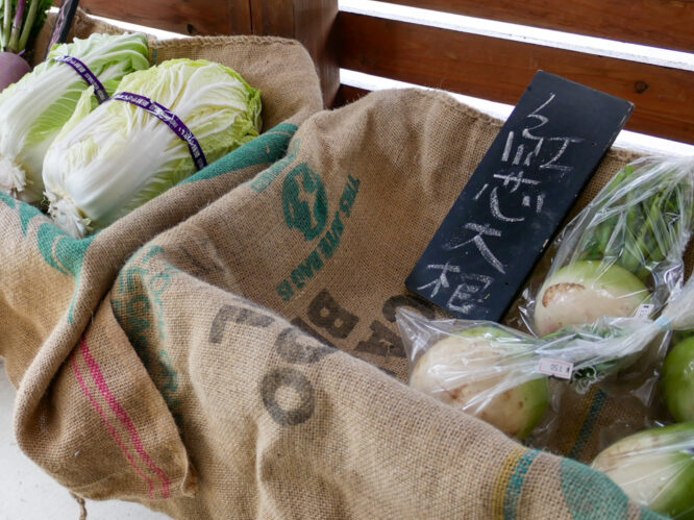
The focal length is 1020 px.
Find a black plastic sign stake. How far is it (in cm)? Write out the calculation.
Position in the image: (517, 197)
Opposite edges: (442, 306), (592, 89)
Apparent size = sqrt((592 - 442)^2 + (306 - 89)^2) = 264 px
True size: about 28.7 cm
Distance = focal length * true size / apparent size = 1020 * 28.7 / 264 = 110.9 cm
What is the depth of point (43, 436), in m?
1.036
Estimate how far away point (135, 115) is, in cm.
122.4
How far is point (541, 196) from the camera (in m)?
1.108
